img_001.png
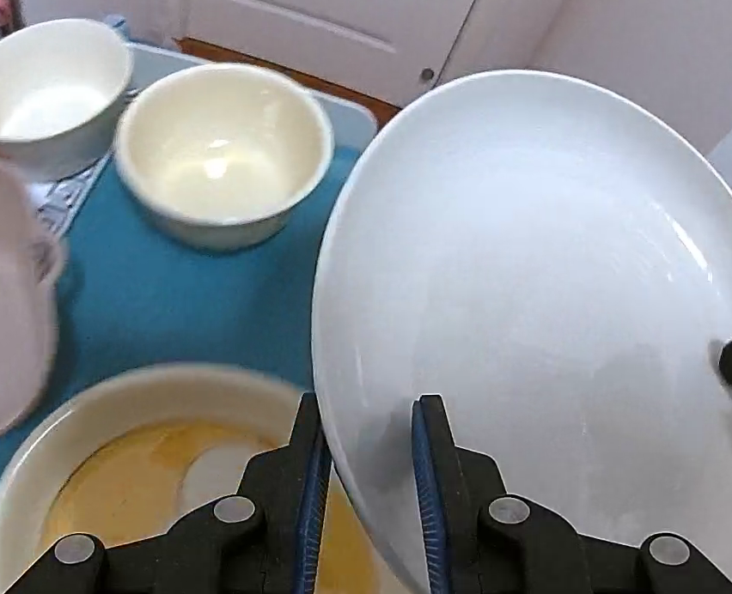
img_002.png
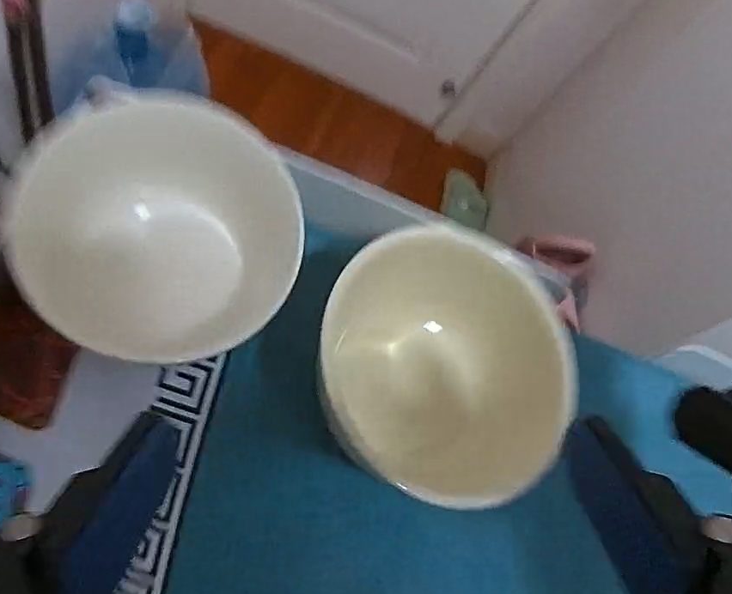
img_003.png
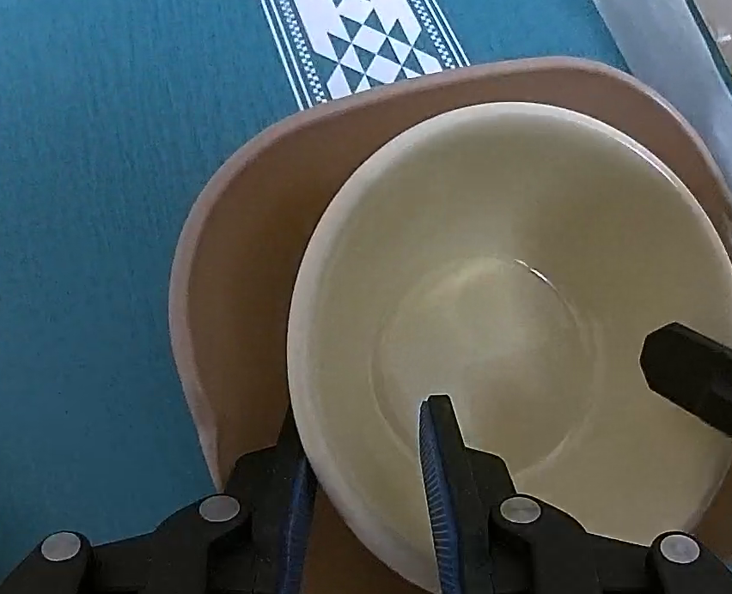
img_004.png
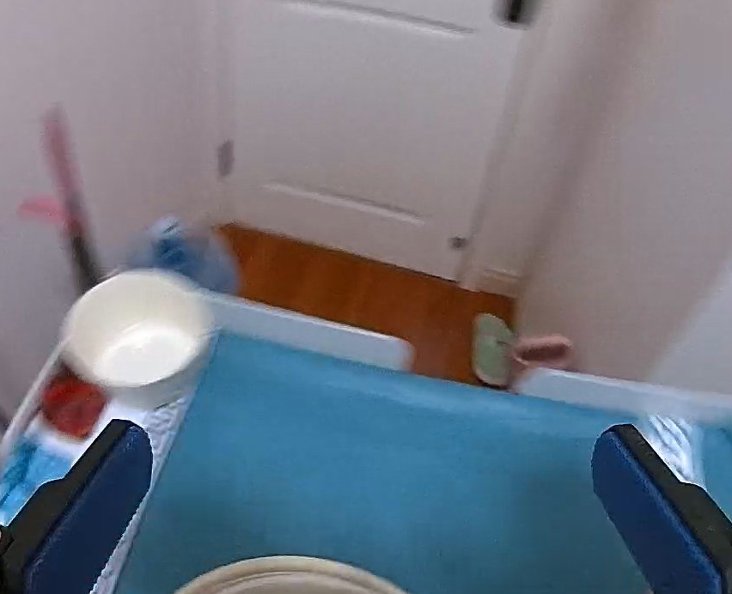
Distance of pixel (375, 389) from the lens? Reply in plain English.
Along the camera's viewing axis, pixel (375, 389) is 438 mm out.
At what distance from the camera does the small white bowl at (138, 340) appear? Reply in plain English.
The z-distance from the camera to the small white bowl at (138, 340) is 424 mm.
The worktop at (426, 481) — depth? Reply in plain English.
The camera depth at the worktop at (426, 481) is 389 mm.
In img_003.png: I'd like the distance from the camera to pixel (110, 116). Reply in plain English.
In camera coordinates, pixel (110, 116) has a depth of 168 mm.
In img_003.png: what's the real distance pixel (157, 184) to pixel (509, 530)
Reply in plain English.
The vector from pixel (157, 184) to pixel (509, 530) has a length of 152 mm.
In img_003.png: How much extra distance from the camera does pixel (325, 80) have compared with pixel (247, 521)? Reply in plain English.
Pixel (325, 80) sits deeper in the scene than pixel (247, 521), by 104 mm.
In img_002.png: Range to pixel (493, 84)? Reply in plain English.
The z-distance from the camera to pixel (493, 84) is 1202 mm.
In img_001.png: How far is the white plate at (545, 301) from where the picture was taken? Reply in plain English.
In camera coordinates, the white plate at (545, 301) has a depth of 156 mm.
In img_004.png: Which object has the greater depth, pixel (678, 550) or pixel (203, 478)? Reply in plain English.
Of pixel (678, 550) and pixel (203, 478), the more distant from the viewpoint is pixel (203, 478).
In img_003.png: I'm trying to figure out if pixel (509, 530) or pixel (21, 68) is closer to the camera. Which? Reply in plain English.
Between pixel (509, 530) and pixel (21, 68), the one that comes first in depth is pixel (509, 530).
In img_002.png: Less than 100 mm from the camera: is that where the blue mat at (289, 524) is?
no
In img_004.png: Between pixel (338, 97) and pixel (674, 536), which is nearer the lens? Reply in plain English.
In the comparison between pixel (674, 536) and pixel (338, 97), the closer to the camera is pixel (674, 536).
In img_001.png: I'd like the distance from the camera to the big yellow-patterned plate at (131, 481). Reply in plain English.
The big yellow-patterned plate at (131, 481) lies at roughly 233 mm from the camera.
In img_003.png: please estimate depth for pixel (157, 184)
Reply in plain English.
The image puts pixel (157, 184) at a depth of 167 mm.
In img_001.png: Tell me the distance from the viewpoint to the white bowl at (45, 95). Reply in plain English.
In camera coordinates, the white bowl at (45, 95) has a depth of 295 mm.
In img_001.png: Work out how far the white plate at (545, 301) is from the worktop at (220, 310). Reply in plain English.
The segment joining the white plate at (545, 301) and the worktop at (220, 310) has a length of 199 mm.
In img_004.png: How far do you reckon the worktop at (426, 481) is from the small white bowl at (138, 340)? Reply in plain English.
Measured point to point, the worktop at (426, 481) and the small white bowl at (138, 340) are 267 mm apart.
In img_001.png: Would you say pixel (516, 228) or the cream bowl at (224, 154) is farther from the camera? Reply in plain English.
Of pixel (516, 228) and the cream bowl at (224, 154), the one with the larger depth is the cream bowl at (224, 154).
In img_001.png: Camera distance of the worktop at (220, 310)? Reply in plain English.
The distance between the camera and the worktop at (220, 310) comes out to 297 mm.
